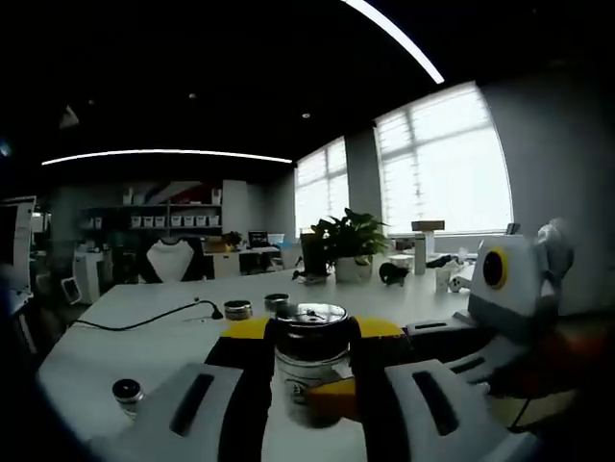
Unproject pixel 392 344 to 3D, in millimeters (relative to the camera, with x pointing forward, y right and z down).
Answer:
(67, 32, 46)

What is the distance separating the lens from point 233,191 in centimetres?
497.9

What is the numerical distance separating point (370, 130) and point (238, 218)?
3.79 metres

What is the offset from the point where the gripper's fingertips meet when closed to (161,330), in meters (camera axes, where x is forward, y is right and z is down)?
(0.256, -0.409, 0.224)

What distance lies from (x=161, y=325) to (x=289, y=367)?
1.850ft

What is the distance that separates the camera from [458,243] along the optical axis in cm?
178.7

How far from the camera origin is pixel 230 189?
4943mm

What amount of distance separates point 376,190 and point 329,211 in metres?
1.12

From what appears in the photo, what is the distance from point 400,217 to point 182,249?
2.40m

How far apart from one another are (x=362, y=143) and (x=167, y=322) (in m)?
3.09

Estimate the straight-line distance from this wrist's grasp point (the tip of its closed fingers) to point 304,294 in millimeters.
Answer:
714

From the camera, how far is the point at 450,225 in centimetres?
188.7

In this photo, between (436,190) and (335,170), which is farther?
(335,170)

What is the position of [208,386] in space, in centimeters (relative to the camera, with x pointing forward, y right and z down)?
(4.0, -3.1, 4.6)

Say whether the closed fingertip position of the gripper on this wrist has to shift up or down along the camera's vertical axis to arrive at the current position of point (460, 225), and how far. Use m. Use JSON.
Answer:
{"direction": "up", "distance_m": 0.087}

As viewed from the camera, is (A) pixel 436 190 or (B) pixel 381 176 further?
(B) pixel 381 176

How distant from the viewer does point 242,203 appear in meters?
5.09

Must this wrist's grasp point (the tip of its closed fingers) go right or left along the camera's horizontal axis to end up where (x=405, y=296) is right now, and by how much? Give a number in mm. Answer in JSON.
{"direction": "right", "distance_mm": 344}

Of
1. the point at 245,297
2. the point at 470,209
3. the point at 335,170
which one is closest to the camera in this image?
the point at 245,297

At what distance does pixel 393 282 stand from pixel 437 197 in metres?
1.71

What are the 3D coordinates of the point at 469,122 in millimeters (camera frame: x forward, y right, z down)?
(1503, 1723, -1175)

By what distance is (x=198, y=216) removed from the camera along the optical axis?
4.37m

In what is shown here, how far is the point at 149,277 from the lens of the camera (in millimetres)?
851

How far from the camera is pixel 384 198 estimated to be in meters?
2.61

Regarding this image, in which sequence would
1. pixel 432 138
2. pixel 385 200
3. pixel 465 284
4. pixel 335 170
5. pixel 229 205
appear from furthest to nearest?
pixel 229 205 > pixel 335 170 > pixel 385 200 > pixel 432 138 > pixel 465 284

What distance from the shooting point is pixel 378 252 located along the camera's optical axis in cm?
95.0

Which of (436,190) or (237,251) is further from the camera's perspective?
(237,251)
